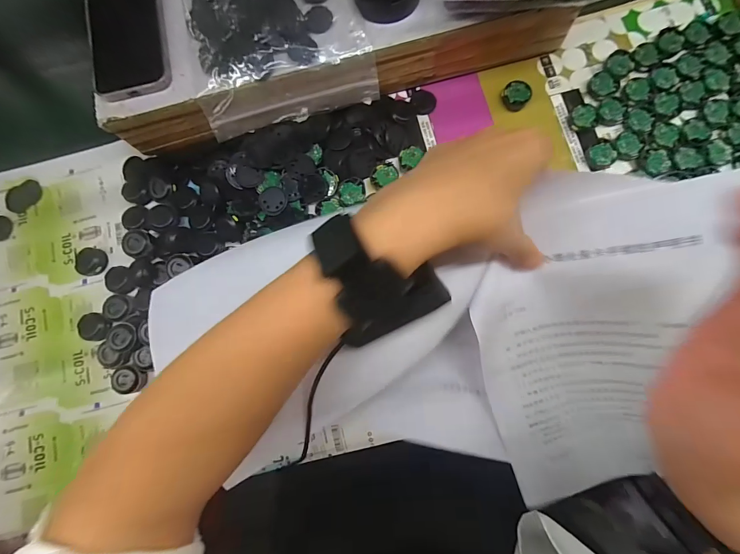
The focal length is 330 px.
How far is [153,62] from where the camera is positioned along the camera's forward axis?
33.0cm

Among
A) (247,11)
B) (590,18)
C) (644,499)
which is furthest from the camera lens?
(590,18)

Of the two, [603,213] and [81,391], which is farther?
[81,391]

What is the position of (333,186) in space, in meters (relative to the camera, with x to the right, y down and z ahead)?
(-0.040, -0.098, 0.360)

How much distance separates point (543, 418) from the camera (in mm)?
306

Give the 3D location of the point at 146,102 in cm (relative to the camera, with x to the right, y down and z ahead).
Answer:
(-22.0, -17.2, 32.8)

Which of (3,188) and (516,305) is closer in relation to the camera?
(516,305)

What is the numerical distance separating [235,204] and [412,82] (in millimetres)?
239

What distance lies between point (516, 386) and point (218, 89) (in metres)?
0.396

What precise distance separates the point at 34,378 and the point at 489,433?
47.6 cm

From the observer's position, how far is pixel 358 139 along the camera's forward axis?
0.361 meters

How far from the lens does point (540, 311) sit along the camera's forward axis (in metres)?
0.266

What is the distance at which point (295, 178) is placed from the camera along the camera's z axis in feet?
1.168

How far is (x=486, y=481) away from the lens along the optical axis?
1.134 feet

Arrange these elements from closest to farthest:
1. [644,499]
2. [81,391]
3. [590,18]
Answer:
[644,499] → [81,391] → [590,18]

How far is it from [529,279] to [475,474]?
228mm

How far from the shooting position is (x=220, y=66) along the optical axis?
0.320 m

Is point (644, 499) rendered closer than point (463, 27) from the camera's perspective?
Yes

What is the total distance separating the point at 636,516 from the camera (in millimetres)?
211

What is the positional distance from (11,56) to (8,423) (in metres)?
0.688

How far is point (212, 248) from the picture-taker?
35.8 centimetres

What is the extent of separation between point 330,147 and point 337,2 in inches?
5.44

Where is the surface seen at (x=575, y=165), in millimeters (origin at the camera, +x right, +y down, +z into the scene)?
(223, -122, 362)
